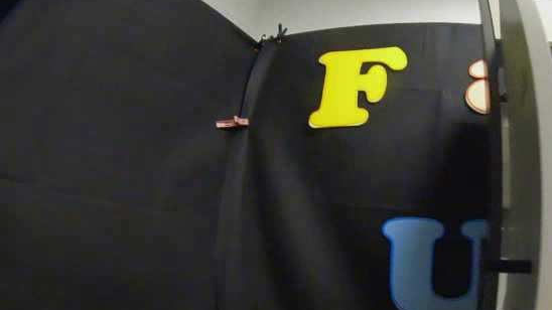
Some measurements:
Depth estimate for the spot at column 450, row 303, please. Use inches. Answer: roughly 24.7 inches
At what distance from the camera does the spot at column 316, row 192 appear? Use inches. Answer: roughly 35.5 inches
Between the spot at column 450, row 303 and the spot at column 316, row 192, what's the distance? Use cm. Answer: roughly 50.3 centimetres
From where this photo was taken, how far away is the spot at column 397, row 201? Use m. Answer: roughly 0.784 metres
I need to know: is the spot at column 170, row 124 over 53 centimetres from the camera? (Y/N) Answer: Y
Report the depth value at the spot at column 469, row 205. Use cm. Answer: roughly 68.5 centimetres
